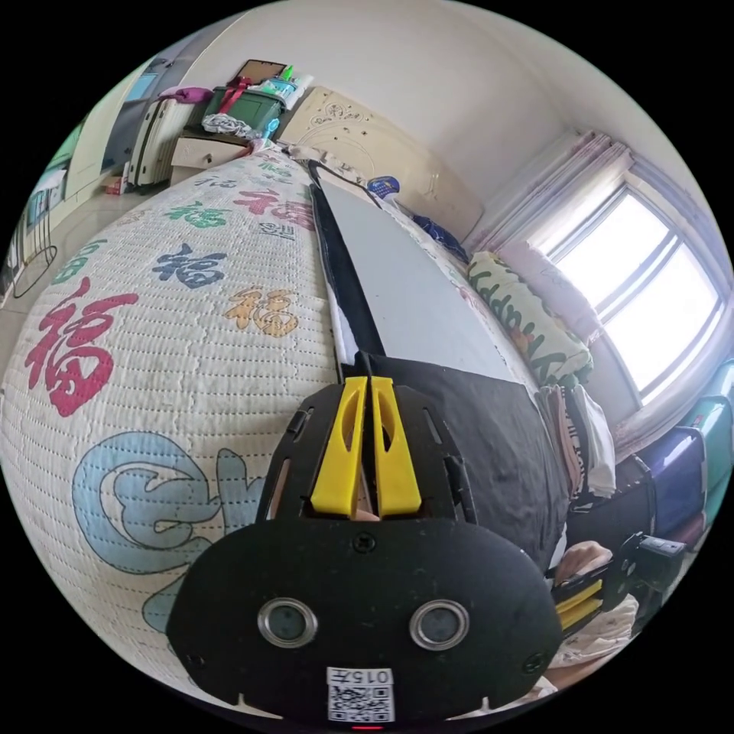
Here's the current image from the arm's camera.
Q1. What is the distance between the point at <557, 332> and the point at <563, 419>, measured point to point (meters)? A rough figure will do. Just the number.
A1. 0.86

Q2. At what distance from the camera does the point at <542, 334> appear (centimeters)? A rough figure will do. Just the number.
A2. 148

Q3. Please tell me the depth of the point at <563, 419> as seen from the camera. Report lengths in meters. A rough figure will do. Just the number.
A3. 1.00

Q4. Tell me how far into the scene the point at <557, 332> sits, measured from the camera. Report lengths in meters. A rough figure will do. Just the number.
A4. 1.41

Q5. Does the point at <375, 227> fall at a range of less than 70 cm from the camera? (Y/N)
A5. N.

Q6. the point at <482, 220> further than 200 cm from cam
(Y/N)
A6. Y.

